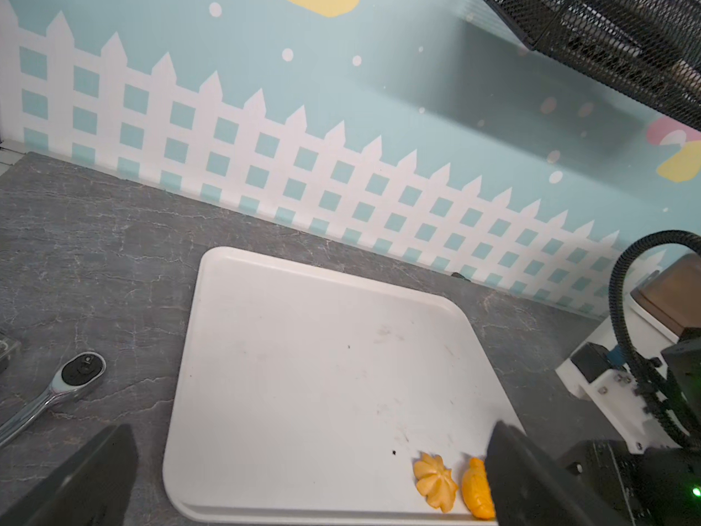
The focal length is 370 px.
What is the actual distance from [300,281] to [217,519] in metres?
0.26

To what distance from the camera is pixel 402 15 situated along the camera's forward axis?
1.476 feet

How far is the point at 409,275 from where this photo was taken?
60.6cm

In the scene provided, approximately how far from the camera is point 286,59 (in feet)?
1.48

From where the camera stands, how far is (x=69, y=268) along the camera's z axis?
1.097 ft

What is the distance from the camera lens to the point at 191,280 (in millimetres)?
395

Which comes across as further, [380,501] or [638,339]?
[638,339]

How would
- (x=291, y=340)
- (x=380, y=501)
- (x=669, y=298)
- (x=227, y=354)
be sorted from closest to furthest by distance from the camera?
(x=380, y=501) → (x=227, y=354) → (x=291, y=340) → (x=669, y=298)

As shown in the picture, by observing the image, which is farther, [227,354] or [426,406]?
[426,406]

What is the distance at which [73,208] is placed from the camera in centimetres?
38.6

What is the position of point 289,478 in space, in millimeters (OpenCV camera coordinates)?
(-51, 160, 302)

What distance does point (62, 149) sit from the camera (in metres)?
0.46

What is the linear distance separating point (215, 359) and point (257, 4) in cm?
37.7

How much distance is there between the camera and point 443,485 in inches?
14.05

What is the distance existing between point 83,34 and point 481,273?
713 mm

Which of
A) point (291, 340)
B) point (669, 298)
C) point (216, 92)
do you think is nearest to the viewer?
point (291, 340)

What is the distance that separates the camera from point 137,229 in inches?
16.05

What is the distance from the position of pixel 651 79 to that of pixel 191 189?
545mm

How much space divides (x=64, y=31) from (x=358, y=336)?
0.49 m

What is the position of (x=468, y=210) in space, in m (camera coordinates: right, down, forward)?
(0.191, -0.084, 0.644)

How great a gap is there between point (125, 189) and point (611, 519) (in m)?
0.52

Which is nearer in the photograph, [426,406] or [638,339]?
[426,406]

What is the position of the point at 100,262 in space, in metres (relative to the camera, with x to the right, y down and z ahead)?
(-0.260, 0.000, 0.356)
